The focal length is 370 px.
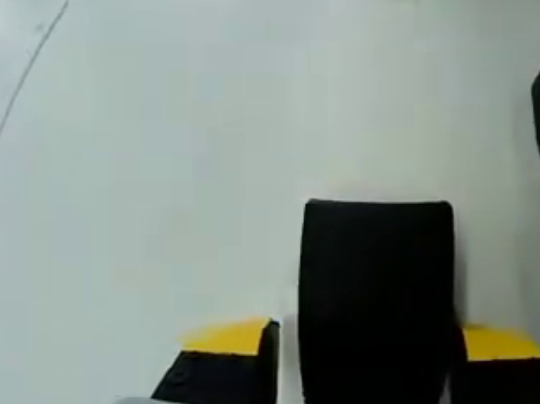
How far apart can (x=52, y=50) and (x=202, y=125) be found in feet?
0.713

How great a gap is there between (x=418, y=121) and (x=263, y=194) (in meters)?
0.075

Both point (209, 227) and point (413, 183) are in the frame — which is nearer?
point (413, 183)

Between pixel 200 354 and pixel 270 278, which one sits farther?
pixel 270 278

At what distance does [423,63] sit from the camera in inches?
6.10

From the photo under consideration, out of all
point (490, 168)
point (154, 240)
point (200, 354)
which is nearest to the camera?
point (200, 354)

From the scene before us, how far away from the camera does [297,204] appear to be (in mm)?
154

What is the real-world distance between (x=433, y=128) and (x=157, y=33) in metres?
0.190

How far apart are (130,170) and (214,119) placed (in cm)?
5.6

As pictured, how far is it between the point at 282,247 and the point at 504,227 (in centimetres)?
9.1

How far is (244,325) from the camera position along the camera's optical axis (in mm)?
110

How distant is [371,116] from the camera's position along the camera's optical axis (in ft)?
0.509

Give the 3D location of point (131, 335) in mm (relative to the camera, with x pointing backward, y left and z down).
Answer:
(-162, 70, 66)

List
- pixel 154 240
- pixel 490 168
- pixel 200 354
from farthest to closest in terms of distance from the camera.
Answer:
pixel 154 240, pixel 490 168, pixel 200 354

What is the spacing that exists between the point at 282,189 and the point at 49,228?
0.512 ft

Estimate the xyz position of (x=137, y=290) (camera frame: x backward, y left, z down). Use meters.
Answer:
(-0.168, 0.066, 0.044)

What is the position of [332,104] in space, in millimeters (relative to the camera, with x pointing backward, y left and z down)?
(-164, -28, -45)

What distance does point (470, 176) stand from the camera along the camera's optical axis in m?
0.133

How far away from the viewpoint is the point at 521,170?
4.93 inches

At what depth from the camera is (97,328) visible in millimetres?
170

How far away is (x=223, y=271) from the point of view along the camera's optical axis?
157mm

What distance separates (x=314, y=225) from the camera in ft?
0.376

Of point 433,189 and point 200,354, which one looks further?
point 433,189
